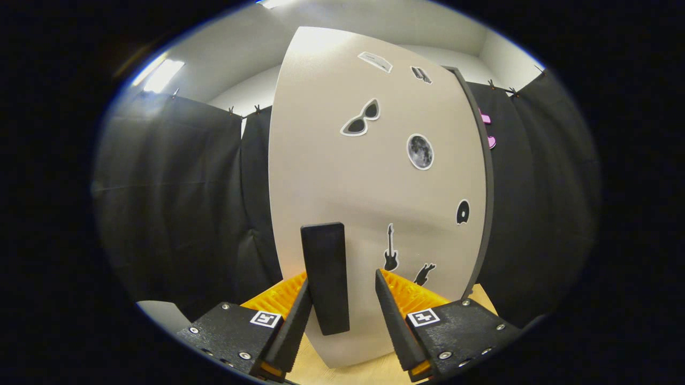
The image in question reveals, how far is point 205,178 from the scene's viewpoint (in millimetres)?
698

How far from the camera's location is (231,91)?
3.810 feet

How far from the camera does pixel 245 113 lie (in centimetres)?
100.0

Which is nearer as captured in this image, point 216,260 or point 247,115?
point 216,260

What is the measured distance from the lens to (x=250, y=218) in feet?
3.025

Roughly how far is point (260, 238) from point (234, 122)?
885 millimetres

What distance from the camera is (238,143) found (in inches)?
36.10

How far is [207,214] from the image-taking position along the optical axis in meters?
0.691

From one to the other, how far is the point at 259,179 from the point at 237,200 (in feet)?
0.652

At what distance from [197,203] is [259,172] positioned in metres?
0.418

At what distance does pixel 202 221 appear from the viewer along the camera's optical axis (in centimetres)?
65.6

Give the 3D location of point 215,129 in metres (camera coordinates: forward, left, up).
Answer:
(0.738, 0.780, 0.480)

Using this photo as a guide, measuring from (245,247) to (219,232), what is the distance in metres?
0.195

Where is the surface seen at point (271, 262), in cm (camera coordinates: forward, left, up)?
(91.3, 45.0, -42.8)

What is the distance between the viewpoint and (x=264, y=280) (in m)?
0.893

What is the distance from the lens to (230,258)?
2.541 ft

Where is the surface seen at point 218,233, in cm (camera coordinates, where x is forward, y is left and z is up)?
(73.6, 68.3, -21.0)

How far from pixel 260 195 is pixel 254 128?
51.4cm

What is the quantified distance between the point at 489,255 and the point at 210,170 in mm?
1658
